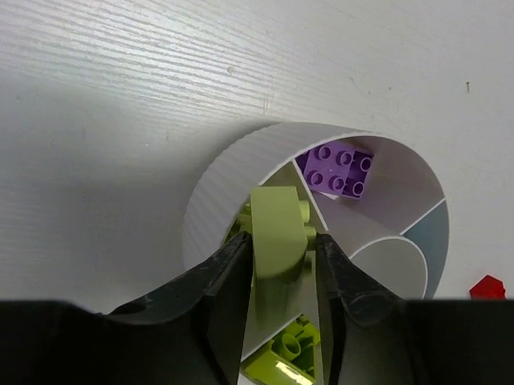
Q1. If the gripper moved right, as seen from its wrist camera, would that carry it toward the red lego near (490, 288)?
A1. Yes

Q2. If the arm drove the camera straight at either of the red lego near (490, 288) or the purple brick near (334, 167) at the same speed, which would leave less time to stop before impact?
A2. The purple brick

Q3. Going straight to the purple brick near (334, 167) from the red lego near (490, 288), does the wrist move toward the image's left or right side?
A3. Left

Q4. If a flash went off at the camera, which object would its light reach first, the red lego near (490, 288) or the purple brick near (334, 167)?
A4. The purple brick

